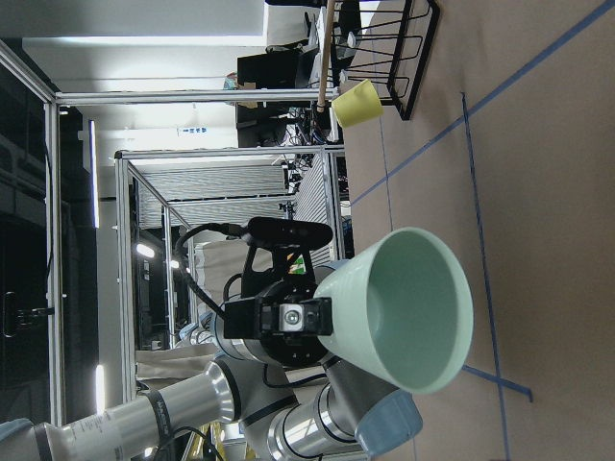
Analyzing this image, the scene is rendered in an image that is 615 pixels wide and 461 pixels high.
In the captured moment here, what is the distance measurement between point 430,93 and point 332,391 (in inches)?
21.92

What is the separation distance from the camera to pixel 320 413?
537 millimetres

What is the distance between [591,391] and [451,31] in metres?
0.55

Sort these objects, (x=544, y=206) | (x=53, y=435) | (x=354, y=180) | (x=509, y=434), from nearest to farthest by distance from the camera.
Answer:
(x=544, y=206)
(x=53, y=435)
(x=509, y=434)
(x=354, y=180)

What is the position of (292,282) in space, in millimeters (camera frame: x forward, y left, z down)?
(404, 15, 49)

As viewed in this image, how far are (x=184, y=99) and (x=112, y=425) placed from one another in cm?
109.7

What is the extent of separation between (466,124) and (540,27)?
7.75 inches

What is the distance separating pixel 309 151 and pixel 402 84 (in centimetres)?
122.1

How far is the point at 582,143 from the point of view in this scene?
45.6 centimetres

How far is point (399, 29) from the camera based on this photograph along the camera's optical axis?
0.93 metres

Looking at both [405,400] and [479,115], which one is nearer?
[405,400]

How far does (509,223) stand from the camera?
23.35 inches

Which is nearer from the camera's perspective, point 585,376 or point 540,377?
point 585,376

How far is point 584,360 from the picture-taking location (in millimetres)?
476

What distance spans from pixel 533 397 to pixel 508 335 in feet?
0.27

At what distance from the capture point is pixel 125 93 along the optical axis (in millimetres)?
1415

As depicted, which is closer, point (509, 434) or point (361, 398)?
point (361, 398)

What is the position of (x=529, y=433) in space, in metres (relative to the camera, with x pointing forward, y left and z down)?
(0.583, -0.291, 0.270)

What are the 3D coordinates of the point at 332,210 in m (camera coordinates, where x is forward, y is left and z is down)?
(2.185, -0.119, -0.090)

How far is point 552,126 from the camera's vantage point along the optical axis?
49.9cm

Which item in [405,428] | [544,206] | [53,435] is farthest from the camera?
[53,435]

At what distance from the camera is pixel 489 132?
0.63 metres

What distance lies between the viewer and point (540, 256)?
0.54 metres
